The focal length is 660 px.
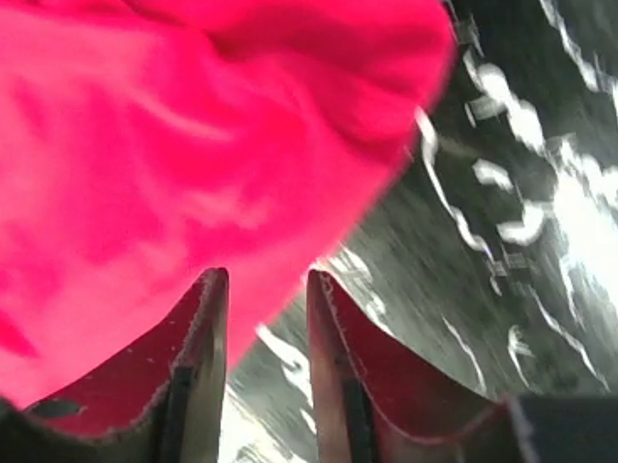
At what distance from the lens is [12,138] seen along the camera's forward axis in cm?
23.8

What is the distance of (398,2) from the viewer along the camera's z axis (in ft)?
0.649

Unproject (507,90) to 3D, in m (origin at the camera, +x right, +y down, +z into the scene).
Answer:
(0.063, -0.045, 0.210)

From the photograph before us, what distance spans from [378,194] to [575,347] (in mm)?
89

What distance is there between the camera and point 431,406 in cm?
7.6

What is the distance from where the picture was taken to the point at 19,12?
21.4 centimetres

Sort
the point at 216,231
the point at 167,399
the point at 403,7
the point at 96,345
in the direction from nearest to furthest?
the point at 167,399 < the point at 403,7 < the point at 216,231 < the point at 96,345

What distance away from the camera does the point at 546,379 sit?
0.249m

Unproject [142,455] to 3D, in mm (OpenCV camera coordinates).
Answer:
(-15, 20, 61)

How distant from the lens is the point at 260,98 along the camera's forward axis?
0.209m

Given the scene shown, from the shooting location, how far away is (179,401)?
8.4 centimetres

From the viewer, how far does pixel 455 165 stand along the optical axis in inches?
8.80

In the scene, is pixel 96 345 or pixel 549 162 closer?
pixel 549 162

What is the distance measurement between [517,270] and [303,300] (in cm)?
8.0

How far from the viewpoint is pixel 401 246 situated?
0.788 ft

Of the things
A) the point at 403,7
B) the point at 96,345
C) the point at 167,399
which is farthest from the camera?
the point at 96,345

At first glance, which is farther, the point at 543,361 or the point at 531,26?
the point at 543,361

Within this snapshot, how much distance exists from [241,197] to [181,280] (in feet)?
0.141

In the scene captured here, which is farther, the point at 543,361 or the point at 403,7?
the point at 543,361

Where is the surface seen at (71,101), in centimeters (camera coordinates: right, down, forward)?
(-8.3, -4.6, 22.5)

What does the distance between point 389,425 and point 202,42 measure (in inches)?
6.51

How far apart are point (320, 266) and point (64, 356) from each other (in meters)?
0.116

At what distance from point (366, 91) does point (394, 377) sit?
0.443ft
